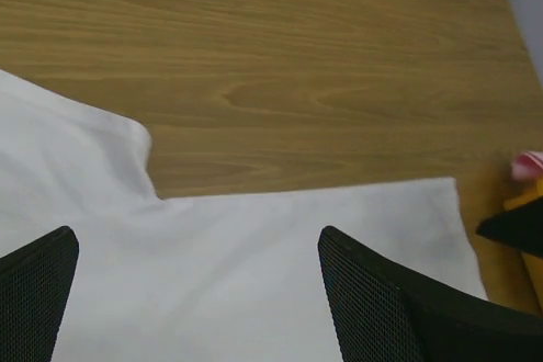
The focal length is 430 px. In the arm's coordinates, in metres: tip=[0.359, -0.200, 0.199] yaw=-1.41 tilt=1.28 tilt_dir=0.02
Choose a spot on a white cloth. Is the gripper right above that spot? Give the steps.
White cloth: pixel (196, 334)
Where the gripper would land: (101, 294)
Offset right in the image ≈ 0.072 m
Offset up in the image ≈ -0.025 m
Image right, in the arm's axes = (cos(yaw), sin(yaw)) = (cos(-1.41), sin(-1.41)) = (0.160, -0.987)
Image up, in the arm's axes = (-sin(yaw), cos(yaw)) = (0.987, 0.160)
Move = offset right × image right + offset up × image up = 0.072 × (0.160, -0.987) + (-0.025) × (0.987, 0.160) = (-0.013, -0.075) m
Goal = tip + move = (0.359, -0.200) + (-0.013, -0.075) = (0.346, -0.275) m
Distance to move = √((-0.013)² + (-0.075)²) = 0.076 m
Lined up (within 0.02 m)? 0.076 ≥ 0.02, so no
